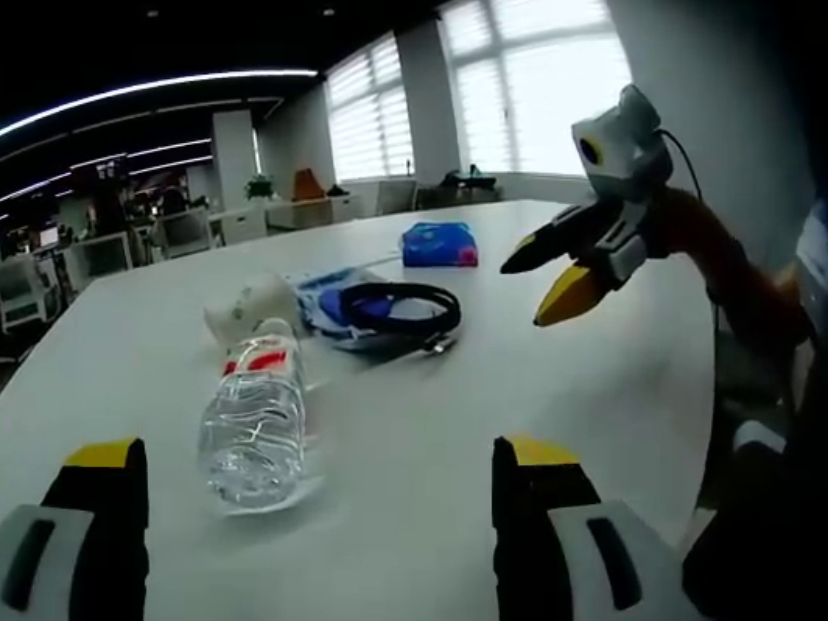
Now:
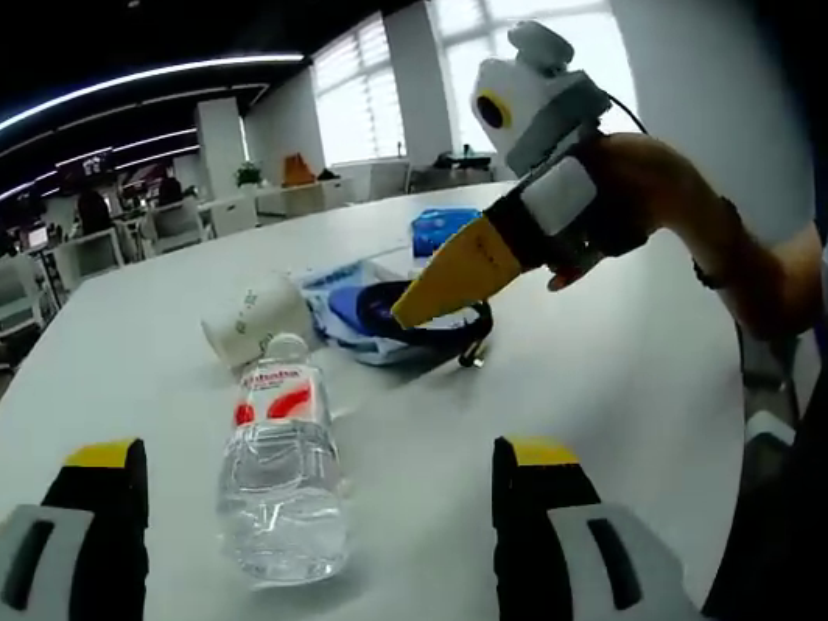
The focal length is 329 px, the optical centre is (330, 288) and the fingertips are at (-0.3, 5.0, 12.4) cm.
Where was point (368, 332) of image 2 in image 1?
[346, 323]
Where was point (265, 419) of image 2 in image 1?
[245, 371]
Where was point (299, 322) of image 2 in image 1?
[287, 312]
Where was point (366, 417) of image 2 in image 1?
[338, 391]
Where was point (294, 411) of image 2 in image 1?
[270, 366]
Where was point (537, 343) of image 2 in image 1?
[506, 338]
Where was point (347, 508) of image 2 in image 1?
[313, 455]
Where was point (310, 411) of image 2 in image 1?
[283, 368]
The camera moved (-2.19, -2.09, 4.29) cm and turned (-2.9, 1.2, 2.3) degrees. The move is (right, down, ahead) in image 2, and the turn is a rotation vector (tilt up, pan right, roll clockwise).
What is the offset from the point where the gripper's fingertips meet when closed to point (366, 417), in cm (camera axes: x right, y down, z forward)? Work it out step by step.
Match in image 1: (338, 391)
Lens distortion: too large to triangulate
Depth: about 21.7 cm
Right of the camera: about 2.5 cm
Down from the camera: about 9.0 cm
From the fingertips = (right, down, depth) - fingertips = (2.5, 9.0, 21.7) - (-0.3, 5.0, 12.4) = (2.8, 4.0, 9.3) cm
Between the fingers? no
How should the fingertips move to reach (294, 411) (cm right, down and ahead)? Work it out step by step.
Match in image 1: (270, 366)
Lens distortion: small
Without the rotation = (270, 366) rotated by (2.9, -1.2, -2.3) degrees = (266, 351)
Disparity in y = 351 - 411 = -60 px
Pixels from centre = 351 - 288 = 63 px
Depth = (focal length * move down - pixels from centre * move ahead) / disparity = (329 * (-2.09) - 63 * 4.29) / (-60) = (-687.61 - 270.27) / (-60) = -957.88 / (-60) = 16.0 cm
Right of the camera: about -1.8 cm
Down from the camera: about 6.3 cm
From the fingertips = (right, down, depth) - fingertips = (-1.8, 6.3, 16.0) - (-0.3, 5.0, 12.4) = (-1.5, 1.3, 3.6) cm
Between the fingers? no
